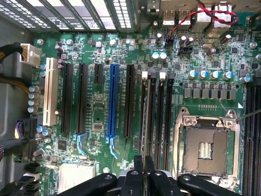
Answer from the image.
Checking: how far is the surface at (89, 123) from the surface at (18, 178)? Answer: roughly 0.122m
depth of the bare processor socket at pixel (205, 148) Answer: About 0.194m from the camera.
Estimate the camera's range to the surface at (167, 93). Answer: Looks like 0.197m.
